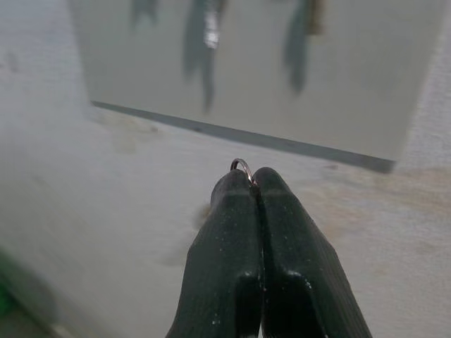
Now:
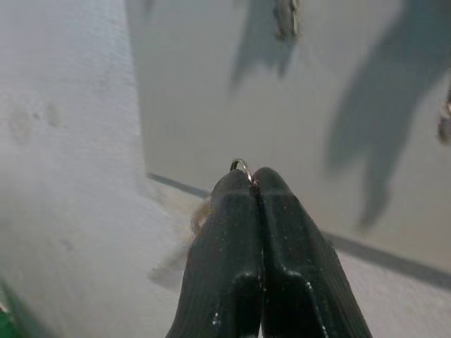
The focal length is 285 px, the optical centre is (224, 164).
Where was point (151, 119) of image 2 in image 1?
[87, 58]
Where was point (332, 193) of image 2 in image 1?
[193, 95]
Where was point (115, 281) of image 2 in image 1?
[77, 201]
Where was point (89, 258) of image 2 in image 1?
[55, 186]
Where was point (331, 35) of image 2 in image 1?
out of view
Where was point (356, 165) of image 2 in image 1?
[200, 74]
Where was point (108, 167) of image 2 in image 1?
[61, 101]
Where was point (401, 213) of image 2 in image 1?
[225, 101]
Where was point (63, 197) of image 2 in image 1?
[28, 136]
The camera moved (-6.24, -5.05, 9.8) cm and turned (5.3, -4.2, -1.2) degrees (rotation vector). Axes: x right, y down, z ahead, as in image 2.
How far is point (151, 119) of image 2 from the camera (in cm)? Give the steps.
Same point in image 1: (87, 58)
Lens distortion: small
Without the rotation = (87, 58) rotated by (-5.3, 4.2, 1.2) degrees = (117, 87)
Disparity in x = 117 - 151 = -34 px
Pixels from centre = 117 - 224 = -107 px
Depth = (focal length · move right - pixels from centre · move ahead) / disparity = (285 · (-6.24) - (-107) · 9.8) / (-34) = (-1778.4 - (-1048.6)) / (-34) = -729.8 / (-34) = 21.5 cm
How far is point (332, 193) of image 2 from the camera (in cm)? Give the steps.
Same point in image 1: (193, 95)
Lens distortion: small
Without the rotation = (193, 95) rotated by (-5.3, 4.2, 1.2) degrees = (216, 122)
Disparity in x = 216 - 332 = -116 px
Pixels from centre = 216 - 224 = -8 px
Depth = (focal length · move right - pixels from centre · move ahead) / disparity = (285 · (-6.24) - (-8) · 9.8) / (-116) = (-1778.4 - (-78.4)) / (-116) = -1700 / (-116) = 14.7 cm
